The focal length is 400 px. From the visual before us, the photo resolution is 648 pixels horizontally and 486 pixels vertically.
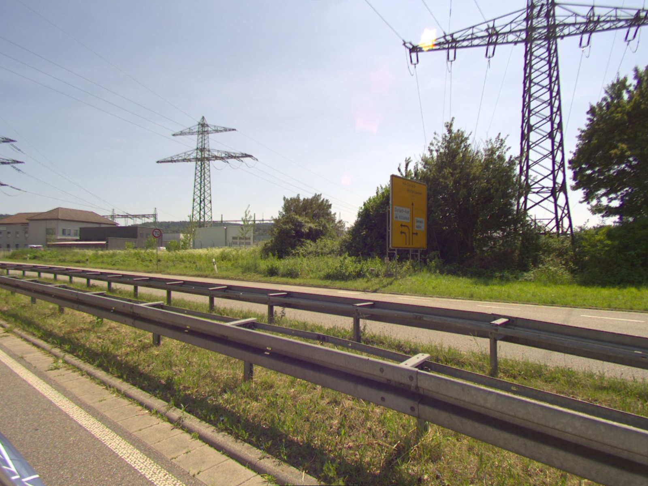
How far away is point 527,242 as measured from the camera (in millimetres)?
23004

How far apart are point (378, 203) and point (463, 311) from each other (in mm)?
18935

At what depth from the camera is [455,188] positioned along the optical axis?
24.3 m

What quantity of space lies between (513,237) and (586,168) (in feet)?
22.3

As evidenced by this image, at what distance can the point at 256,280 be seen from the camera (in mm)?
22994

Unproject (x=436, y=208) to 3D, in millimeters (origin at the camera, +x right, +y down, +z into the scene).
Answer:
(6701, -2008, 24187)

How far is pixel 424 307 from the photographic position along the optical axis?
40.9ft

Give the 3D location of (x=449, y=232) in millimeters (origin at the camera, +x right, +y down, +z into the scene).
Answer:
(8307, -691, 26829)

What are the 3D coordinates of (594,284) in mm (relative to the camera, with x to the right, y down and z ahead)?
(12274, 1830, 18512)

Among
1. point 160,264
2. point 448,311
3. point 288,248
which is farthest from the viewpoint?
point 160,264

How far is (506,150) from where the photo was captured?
83.0ft

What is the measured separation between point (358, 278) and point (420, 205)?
4.92 metres

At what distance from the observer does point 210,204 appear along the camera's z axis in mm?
69575

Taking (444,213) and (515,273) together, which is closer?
(515,273)

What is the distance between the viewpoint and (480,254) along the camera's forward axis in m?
23.3

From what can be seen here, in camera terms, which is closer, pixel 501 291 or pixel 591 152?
pixel 501 291

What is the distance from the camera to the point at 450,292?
53.6 ft

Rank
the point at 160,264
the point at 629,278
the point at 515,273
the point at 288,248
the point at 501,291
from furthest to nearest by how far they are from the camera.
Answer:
the point at 160,264 → the point at 288,248 → the point at 515,273 → the point at 629,278 → the point at 501,291

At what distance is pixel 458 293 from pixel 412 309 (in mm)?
5326

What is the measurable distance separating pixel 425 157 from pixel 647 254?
13349 millimetres

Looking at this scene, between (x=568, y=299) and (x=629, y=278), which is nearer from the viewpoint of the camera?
(x=568, y=299)

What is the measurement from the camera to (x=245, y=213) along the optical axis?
40.5 m

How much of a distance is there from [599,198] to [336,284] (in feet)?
63.9
